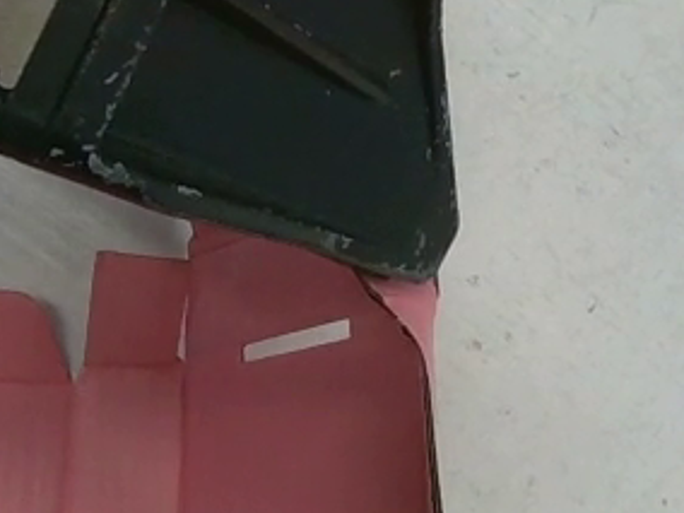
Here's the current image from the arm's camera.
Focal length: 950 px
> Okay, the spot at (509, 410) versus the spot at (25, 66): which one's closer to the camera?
spot at (25, 66)
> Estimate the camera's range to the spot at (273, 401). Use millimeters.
205
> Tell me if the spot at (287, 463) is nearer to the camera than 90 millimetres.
no
